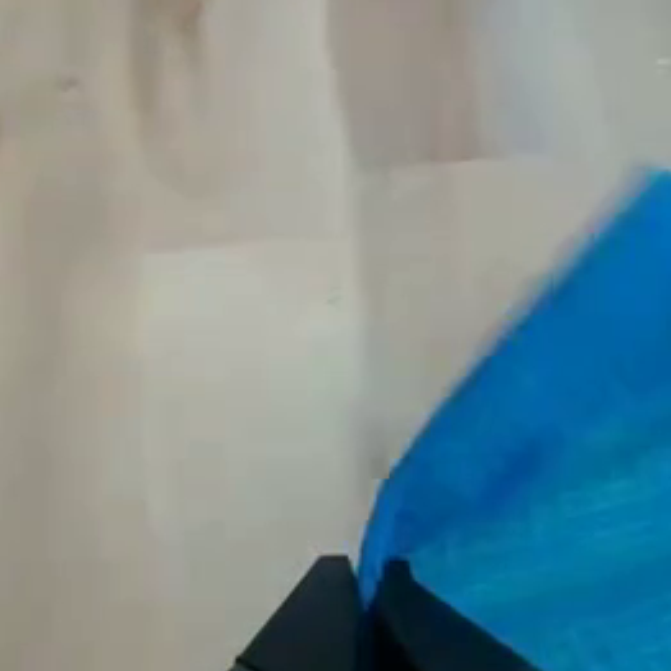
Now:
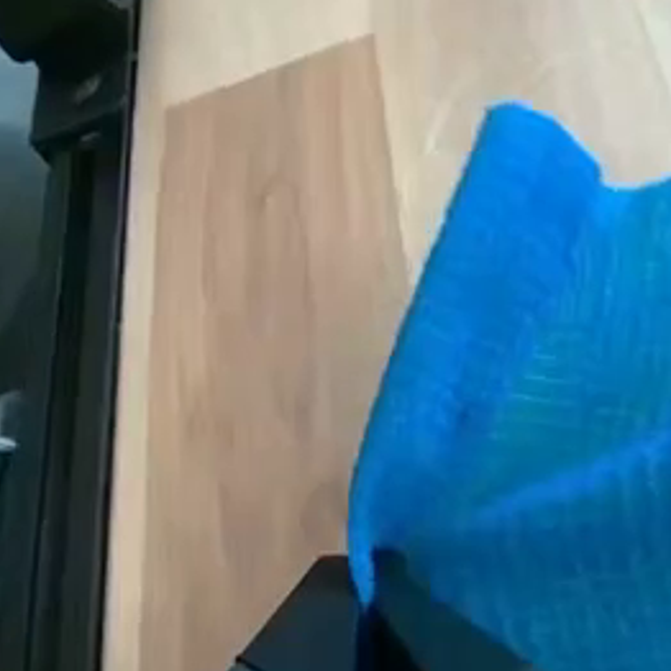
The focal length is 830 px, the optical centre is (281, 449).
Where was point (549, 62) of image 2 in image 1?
[61, 430]
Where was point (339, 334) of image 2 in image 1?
out of view
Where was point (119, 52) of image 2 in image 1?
out of view
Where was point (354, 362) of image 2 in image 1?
out of view
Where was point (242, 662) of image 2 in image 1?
on the gripper
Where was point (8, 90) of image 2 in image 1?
out of view
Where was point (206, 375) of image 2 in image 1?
out of view
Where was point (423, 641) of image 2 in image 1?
on the gripper
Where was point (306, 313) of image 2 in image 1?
out of view
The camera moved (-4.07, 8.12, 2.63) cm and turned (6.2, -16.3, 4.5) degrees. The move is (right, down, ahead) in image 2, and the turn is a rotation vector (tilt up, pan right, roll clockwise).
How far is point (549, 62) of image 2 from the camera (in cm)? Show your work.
Same point in image 1: (61, 430)
Lens distortion: small
With the camera's turn undone = (61, 430) rotated by (-6.2, 16.3, -4.5) degrees = (304, 527)
Parallax in y = 527 - 62 = 465 px
Pixels from centre = 527 - 449 = 78 px
Depth = (focal length * move down - pixels from centre * move ahead) / parallax = (830 * 8.12 - 78 * 2.63) / 465 = (6739.6 - 205.14) / 465 = 6534.46 / 465 = 14.1 cm
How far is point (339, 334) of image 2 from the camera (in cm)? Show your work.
Same point in image 1: out of view, so can't triangulate
Depth by eye: about 13.4 cm
